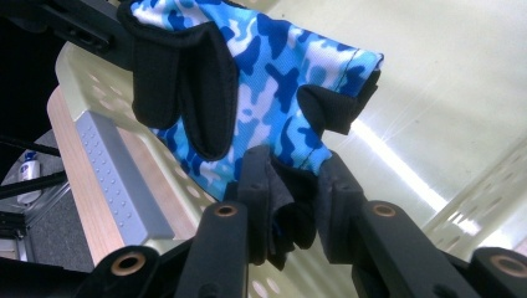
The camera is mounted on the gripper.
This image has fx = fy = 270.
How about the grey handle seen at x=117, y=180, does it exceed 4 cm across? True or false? False
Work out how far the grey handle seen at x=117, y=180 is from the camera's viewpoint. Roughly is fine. 11 cm, roughly.
